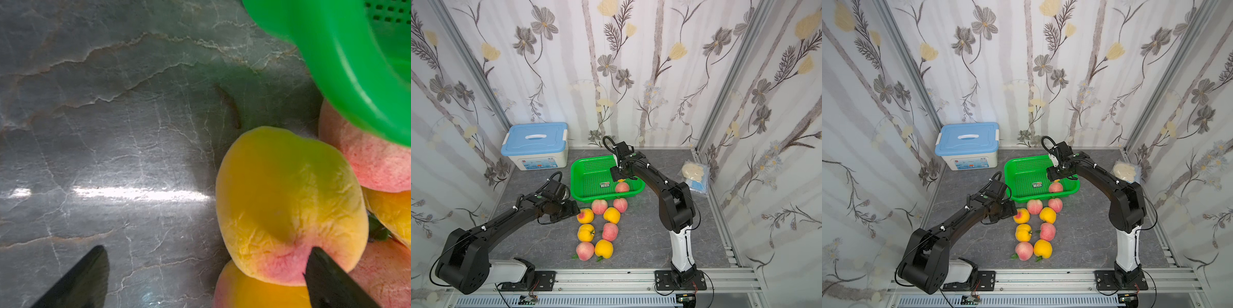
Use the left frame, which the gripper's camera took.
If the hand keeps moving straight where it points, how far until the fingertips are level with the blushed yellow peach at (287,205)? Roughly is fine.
Estimated 2cm.
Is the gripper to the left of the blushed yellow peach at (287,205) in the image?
yes
